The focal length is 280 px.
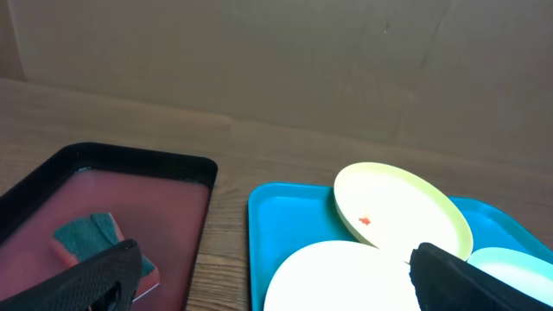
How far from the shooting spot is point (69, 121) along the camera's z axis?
0.470m

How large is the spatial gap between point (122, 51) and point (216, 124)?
238 mm

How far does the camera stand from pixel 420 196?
16.71 inches

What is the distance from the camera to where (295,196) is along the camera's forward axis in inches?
15.63

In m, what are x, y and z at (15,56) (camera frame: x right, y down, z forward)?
(-0.526, -0.200, 0.557)

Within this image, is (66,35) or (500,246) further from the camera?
(66,35)

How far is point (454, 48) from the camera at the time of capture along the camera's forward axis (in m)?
0.556

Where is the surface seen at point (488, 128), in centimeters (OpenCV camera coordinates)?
(48.2, -6.5, 63.6)

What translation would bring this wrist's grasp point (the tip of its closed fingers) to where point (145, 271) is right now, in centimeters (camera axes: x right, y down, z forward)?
(-11.2, 6.4, 14.2)

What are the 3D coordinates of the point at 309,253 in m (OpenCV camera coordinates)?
(0.033, 0.101, 0.292)

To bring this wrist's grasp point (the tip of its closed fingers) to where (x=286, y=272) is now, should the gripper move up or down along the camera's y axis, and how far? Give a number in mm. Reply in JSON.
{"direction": "down", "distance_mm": 78}

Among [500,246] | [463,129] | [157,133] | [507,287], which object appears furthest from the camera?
[463,129]

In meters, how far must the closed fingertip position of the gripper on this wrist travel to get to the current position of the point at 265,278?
0.203

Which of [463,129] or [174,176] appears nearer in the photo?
[174,176]

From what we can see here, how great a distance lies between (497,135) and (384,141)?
0.864ft

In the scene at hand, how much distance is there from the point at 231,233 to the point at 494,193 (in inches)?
20.34

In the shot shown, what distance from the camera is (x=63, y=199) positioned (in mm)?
312

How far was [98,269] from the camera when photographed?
0.072 meters

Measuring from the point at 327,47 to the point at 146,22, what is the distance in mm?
350

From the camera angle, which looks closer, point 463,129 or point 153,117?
point 153,117

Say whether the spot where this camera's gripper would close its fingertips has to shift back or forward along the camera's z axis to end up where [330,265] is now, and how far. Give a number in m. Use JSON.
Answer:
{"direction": "forward", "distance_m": 0.201}

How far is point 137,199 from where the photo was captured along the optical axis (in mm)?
336

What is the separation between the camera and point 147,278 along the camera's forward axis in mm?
236

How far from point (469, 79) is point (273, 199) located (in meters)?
0.505

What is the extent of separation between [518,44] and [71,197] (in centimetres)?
79.7

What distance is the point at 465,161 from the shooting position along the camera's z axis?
2.110 ft

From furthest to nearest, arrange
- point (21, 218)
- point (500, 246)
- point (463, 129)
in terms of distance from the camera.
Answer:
1. point (463, 129)
2. point (500, 246)
3. point (21, 218)
